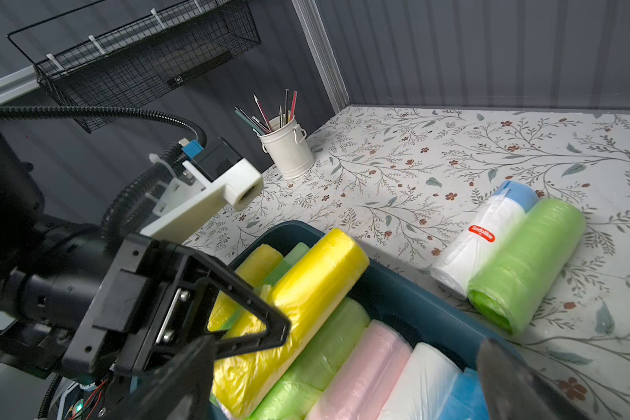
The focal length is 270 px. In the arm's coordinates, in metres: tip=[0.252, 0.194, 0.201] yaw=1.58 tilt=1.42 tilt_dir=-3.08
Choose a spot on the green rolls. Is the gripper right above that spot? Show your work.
Green rolls: at (330, 351)
Spot straight below the gripper: below the image
Error right in the image ≈ -0.070 m
Error up in the image ≈ 0.079 m
Image right, in the arm's axes = (cos(yaw), sin(yaw)) = (cos(1.58), sin(1.58)) = (-0.009, 1.000)
Image up, in the arm's axes = (-sin(yaw), cos(yaw)) = (-1.000, -0.009)
Move = error right × image right + error up × image up = -0.070 × (-0.009, 1.000) + 0.079 × (-1.000, -0.009) = (-0.078, -0.071) m
New position = tip + move = (0.252, 0.194) + (-0.078, -0.071) = (0.174, 0.123) m
Length of the move = √((-0.078)² + (-0.071)²) = 0.105 m
Lined up (within 0.02 m)? 0.105 ≥ 0.02, so no
